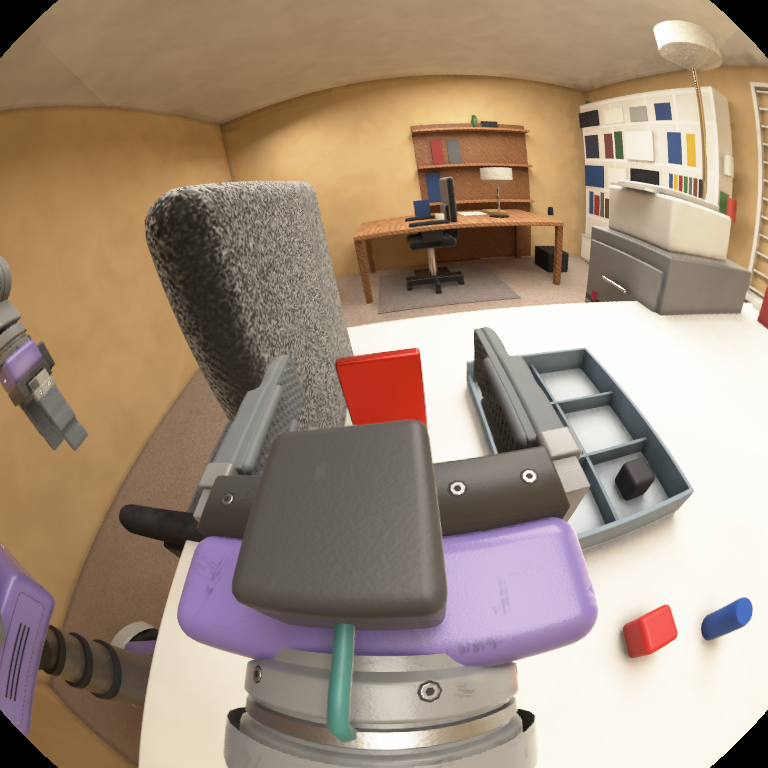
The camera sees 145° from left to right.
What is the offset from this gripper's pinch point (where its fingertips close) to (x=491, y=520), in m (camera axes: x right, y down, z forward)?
(0.023, 0.040, -0.100)

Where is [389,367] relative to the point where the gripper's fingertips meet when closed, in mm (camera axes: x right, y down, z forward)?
(7, -9, 205)

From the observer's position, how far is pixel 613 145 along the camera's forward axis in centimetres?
201.2

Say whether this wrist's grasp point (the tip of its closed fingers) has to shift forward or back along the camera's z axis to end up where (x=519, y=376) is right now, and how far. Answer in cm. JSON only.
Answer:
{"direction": "back", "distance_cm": 4.9}

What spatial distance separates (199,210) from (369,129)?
4056 mm

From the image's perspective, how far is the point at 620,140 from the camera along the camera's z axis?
1861 millimetres

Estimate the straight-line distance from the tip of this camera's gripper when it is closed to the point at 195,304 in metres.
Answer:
0.17

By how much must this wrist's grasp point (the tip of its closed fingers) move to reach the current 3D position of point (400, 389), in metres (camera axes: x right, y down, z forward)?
(0.021, 0.018, 0.225)

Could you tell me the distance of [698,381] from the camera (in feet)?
1.50

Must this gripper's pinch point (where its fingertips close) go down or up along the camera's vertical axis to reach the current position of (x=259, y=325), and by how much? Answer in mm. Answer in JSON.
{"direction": "up", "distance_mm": 45}

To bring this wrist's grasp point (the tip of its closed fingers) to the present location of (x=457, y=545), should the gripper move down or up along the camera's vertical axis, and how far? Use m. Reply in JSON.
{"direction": "down", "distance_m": 0.044}

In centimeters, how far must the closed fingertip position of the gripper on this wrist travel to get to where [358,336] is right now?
70.8

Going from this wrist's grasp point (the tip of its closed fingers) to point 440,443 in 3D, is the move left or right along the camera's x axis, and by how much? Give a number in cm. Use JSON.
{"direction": "right", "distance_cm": 9.5}

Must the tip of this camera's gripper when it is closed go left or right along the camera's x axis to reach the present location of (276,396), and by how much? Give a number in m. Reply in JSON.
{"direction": "left", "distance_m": 0.047}

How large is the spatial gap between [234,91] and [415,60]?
1948 mm

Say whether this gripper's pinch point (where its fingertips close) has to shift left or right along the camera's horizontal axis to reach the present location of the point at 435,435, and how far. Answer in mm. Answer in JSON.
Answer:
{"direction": "right", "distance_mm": 89}

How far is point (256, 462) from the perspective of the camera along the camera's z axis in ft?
0.35

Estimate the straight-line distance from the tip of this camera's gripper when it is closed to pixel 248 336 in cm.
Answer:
15.7

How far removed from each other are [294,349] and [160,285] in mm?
2625

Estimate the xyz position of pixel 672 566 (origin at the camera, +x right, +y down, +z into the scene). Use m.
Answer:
(0.389, 0.246, 0.220)
